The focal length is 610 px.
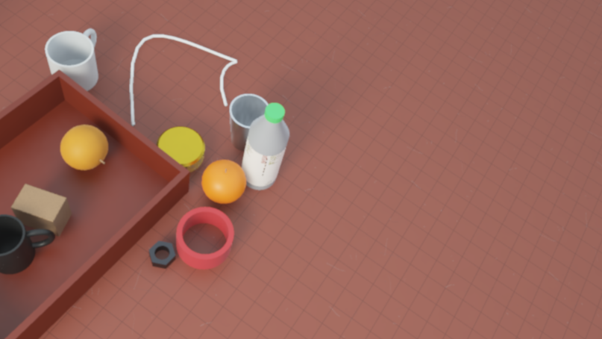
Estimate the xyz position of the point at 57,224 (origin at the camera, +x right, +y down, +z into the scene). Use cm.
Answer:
(-38.6, 8.7, 97.0)

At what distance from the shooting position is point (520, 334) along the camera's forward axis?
107.2 centimetres

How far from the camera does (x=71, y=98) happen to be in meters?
1.099

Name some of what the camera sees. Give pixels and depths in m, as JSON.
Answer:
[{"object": "nut", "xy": [158, 248], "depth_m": 1.012}, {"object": "mug", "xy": [6, 239], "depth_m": 0.980}, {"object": "bottle", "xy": [265, 148], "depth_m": 0.986}]

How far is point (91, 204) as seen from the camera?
1.039 m

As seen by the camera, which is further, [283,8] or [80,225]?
[283,8]

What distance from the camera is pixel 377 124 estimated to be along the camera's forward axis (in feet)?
4.050

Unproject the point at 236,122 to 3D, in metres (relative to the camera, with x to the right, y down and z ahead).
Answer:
(-0.113, -0.082, 1.057)

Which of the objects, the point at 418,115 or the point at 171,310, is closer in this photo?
the point at 171,310

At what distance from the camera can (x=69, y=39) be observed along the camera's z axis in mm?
1119

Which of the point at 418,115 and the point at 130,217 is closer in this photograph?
the point at 130,217

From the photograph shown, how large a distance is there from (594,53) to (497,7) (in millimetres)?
258

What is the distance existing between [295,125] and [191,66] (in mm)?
241

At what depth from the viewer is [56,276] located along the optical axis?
0.971m

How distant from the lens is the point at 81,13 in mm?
1230

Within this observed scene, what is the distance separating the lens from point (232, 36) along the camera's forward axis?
1273mm

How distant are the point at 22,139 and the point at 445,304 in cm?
79.9

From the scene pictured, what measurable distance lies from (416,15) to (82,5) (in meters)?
0.730
